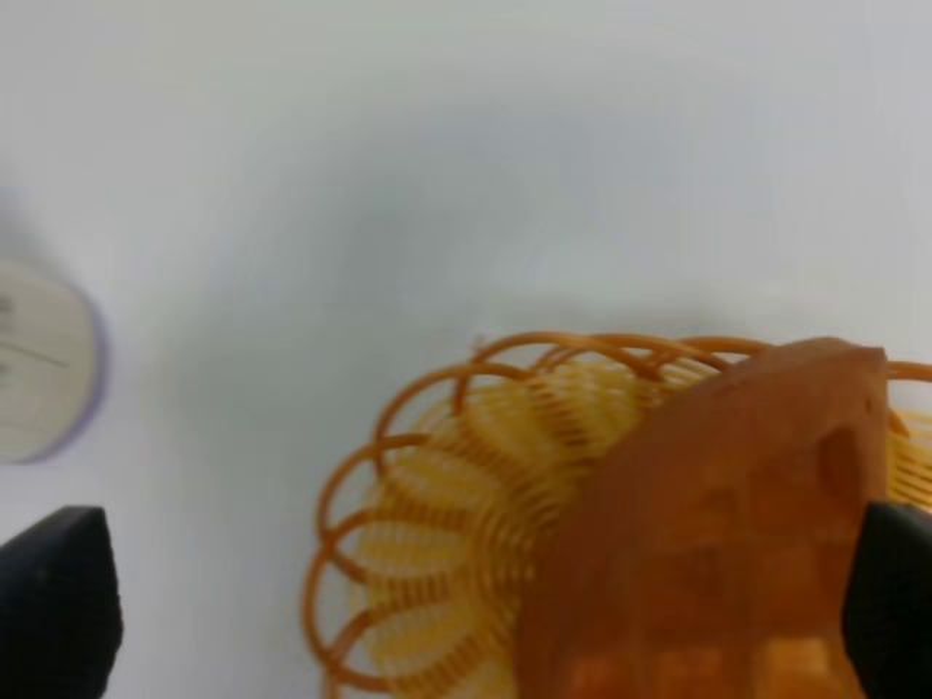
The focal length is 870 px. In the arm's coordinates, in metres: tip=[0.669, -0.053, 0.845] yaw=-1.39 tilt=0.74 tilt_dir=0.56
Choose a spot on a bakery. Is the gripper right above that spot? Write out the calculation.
Bakery: pixel (712, 539)
Where the gripper would land: (587, 592)
Error right in the image ≈ 0.025 m
Error up in the image ≈ 0.010 m
Image right, in the arm's axes = (cos(yaw), sin(yaw)) = (cos(-1.39), sin(-1.39)) = (0.180, -0.984)
Image up, in the arm's axes = (-sin(yaw), cos(yaw)) = (0.984, 0.180)
Move = error right · image right + error up · image up = 0.025 · (0.180, -0.984) + 0.010 · (0.984, 0.180) = (0.014, -0.023) m
Target = tip + move = (0.669, -0.053) + (0.014, -0.023) = (0.683, -0.076) m
Distance to move = √(0.014² + (-0.023)²) = 0.027 m
Lined up (within 0.02 m)? 0.027 ≥ 0.02, so no
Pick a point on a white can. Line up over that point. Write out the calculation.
White can: pixel (44, 364)
Where the gripper would land: (587, 592)
Error right in the image ≈ -0.180 m
Error up in the image ≈ 0.074 m
Image right, in the arm's axes = (cos(yaw), sin(yaw)) = (cos(-1.39), sin(-1.39)) = (0.180, -0.984)
Image up, in the arm's axes = (-sin(yaw), cos(yaw)) = (0.984, 0.180)
Move = error right · image right + error up · image up = -0.180 · (0.180, -0.984) + 0.074 · (0.984, 0.180) = (0.040, 0.190) m
Target = tip + move = (0.669, -0.053) + (0.040, 0.190) = (0.709, 0.137) m
Distance to move = √(0.040² + 0.190²) = 0.194 m
Lined up before the move (within 0.02 m)? 0.194 ≥ 0.02, so no
